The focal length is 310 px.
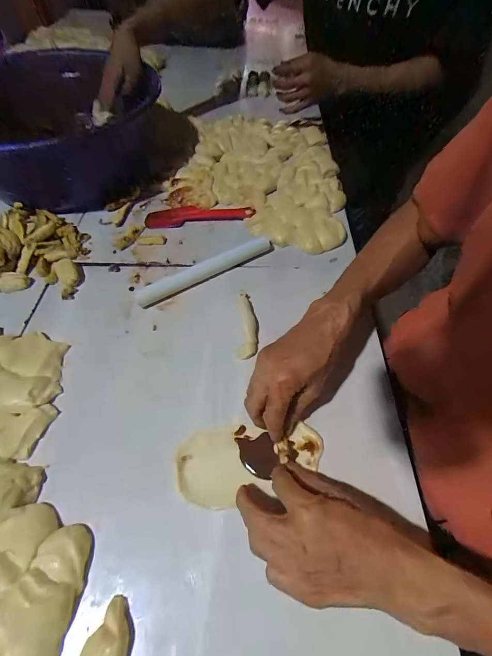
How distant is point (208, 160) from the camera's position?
660mm

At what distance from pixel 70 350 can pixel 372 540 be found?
1.326ft

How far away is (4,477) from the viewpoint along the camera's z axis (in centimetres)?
31.2

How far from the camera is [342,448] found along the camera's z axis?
0.428 m

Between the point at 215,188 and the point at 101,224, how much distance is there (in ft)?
0.741

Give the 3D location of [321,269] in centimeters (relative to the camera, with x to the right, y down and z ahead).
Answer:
(12.5, -9.7, 52.0)

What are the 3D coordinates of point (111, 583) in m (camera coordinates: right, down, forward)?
(-0.143, 0.272, 0.334)

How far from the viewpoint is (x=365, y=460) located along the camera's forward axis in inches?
16.37

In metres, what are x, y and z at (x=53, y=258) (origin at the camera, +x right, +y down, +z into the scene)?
(-0.314, -0.114, 0.511)

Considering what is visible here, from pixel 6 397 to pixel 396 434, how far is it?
0.452 meters

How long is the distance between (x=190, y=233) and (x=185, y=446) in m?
0.379

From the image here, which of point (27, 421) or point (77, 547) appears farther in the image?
point (27, 421)

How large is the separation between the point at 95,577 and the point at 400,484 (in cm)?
36.6

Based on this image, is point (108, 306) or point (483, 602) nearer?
point (483, 602)

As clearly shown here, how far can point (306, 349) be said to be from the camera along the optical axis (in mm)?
313

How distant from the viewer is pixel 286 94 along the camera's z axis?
2.425 ft

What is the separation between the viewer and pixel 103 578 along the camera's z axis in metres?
0.336

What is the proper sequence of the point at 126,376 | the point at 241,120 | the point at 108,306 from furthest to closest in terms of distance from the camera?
the point at 241,120 → the point at 108,306 → the point at 126,376

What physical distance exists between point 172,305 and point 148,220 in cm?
22.5

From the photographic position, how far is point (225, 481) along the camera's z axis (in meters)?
0.329

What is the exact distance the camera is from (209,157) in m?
0.665

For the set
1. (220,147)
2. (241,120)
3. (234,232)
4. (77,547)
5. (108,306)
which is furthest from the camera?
(241,120)

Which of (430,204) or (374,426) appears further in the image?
(374,426)
